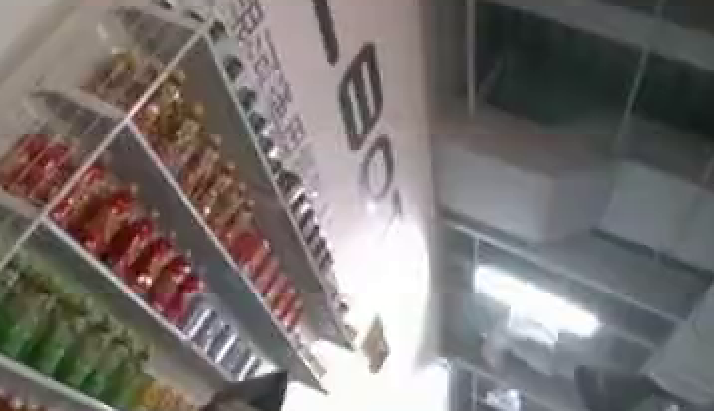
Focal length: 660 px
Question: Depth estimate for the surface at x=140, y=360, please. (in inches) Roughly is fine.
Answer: about 91 inches

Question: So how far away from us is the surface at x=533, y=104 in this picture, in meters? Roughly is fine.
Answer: about 4.98 meters

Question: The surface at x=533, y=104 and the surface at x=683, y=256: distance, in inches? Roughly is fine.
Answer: about 69 inches

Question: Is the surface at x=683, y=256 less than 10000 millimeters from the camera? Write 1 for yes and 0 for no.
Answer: 1

